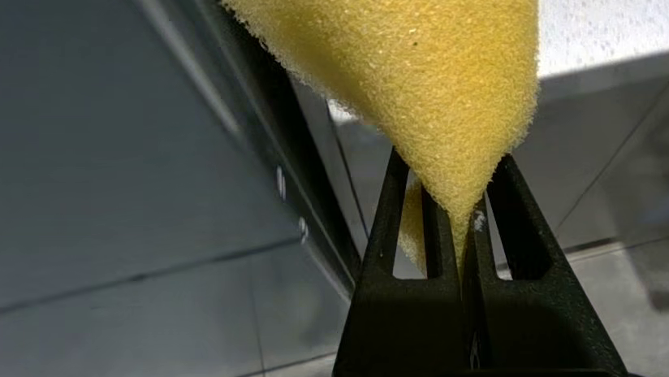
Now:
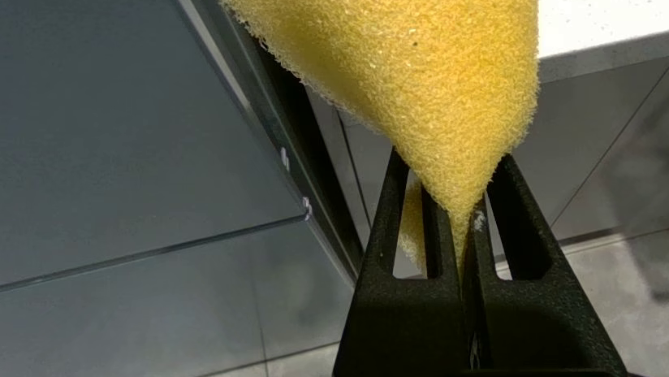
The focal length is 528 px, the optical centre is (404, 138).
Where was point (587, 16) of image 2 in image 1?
[587, 35]
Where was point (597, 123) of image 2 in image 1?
[598, 138]
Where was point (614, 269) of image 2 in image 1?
[614, 278]
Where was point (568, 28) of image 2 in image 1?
[569, 46]
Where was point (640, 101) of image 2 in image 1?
[641, 117]
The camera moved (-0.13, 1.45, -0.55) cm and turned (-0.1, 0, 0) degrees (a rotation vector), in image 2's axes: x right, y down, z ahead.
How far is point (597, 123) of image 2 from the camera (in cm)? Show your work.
Match in image 1: (598, 138)
Lens distortion: small
With the camera's turn undone = (598, 138) rotated by (0.1, 0, 0) degrees = (598, 137)
Disparity in y = 137 − 123 = 14 px
Pixels from centre = 137 − 138 = -1 px
Depth = (focal length × move down − pixels from centre × move ahead) / disparity = (528 × 1.45 − (-1) × (-0.55)) / 14 = (765.6 − 0.55) / 14 = 765.05 / 14 = 54.6 cm
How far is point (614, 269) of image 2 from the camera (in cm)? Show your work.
Match in image 1: (614, 278)
Lens distortion: small
With the camera's turn undone = (614, 278) rotated by (0.1, 0, 0) degrees = (614, 277)
Disparity in y = 277 − 269 = 8 px, too small to triangulate
Depth ≈ 114.5 cm
